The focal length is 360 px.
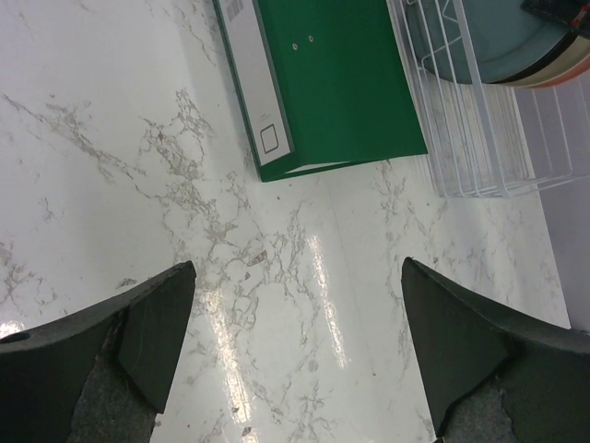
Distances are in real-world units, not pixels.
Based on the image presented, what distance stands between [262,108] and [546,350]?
0.335 metres

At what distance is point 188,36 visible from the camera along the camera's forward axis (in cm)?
37.1

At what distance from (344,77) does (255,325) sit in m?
0.287

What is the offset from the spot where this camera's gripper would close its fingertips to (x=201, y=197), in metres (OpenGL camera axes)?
(-0.096, 0.043, -0.207)

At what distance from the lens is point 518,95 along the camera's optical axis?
0.722 m

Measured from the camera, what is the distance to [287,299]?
0.392 meters

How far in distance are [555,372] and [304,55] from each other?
35.9cm

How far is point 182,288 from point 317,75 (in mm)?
299

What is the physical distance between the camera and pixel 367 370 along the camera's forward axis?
1.432 ft

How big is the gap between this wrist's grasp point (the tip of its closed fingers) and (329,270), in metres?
0.281

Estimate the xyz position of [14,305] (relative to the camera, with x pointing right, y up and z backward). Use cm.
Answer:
(-21.6, -6.2, -27.0)

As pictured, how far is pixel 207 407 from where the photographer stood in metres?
0.334

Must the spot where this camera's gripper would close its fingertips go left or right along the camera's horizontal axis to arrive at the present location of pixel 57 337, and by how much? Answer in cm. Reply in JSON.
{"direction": "left", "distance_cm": 4.8}

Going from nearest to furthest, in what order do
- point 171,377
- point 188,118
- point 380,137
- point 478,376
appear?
1. point 478,376
2. point 171,377
3. point 188,118
4. point 380,137

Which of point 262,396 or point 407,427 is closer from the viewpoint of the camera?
point 262,396

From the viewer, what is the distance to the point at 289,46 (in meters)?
0.345

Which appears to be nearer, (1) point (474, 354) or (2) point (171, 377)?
(1) point (474, 354)

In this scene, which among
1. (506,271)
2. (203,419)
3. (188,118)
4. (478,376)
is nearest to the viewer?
(478,376)

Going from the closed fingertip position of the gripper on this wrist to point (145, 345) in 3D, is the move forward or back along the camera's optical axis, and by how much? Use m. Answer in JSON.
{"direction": "back", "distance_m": 0.047}

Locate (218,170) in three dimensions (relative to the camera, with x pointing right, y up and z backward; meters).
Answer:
(-0.083, 0.054, -0.370)

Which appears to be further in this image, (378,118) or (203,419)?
(378,118)

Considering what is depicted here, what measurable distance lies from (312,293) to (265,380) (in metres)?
0.103

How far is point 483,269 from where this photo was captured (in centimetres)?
58.7

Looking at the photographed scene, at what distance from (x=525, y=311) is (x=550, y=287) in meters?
0.110

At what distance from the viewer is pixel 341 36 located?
0.419 m

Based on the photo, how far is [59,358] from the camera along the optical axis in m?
0.067

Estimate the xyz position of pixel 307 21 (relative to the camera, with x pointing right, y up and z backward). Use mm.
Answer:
(7, 209, -373)
